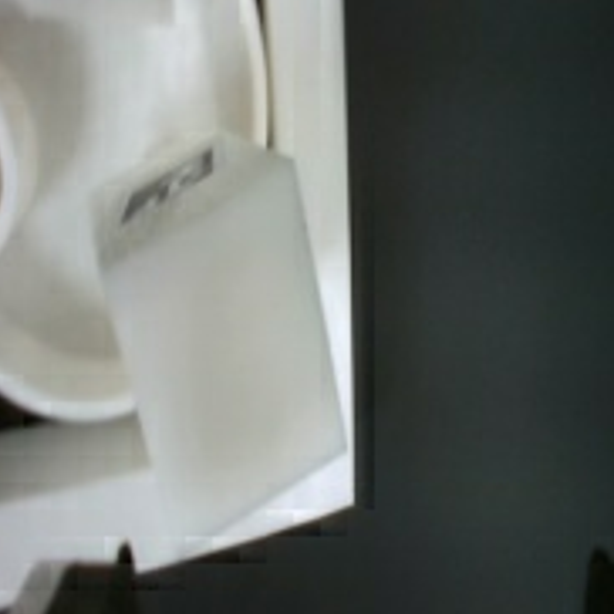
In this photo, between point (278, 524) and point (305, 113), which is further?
point (278, 524)

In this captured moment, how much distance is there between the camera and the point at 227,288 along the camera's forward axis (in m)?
0.096

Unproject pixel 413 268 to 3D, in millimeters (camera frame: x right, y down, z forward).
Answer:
(40, -8, 199)

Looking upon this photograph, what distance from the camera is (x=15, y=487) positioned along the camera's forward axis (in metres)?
0.164

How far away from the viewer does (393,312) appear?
20.2 centimetres

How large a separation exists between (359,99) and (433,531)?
10.8 centimetres

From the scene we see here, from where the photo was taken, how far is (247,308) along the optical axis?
97 mm

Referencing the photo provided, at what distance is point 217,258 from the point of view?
95mm

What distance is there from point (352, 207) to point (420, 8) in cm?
4.4

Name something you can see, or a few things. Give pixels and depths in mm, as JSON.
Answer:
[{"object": "seat", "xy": [18, 231], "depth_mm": 163}]

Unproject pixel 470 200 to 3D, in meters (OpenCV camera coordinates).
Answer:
(0.061, -0.022, 0.198)

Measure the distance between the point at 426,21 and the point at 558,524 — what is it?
0.141 meters

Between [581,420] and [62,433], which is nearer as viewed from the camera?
[62,433]

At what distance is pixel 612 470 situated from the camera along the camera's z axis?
23.4 centimetres

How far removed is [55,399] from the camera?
6.14 inches

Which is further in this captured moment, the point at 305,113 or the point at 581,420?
the point at 581,420

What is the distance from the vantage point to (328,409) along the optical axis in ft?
0.341

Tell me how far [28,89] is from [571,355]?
0.205 metres
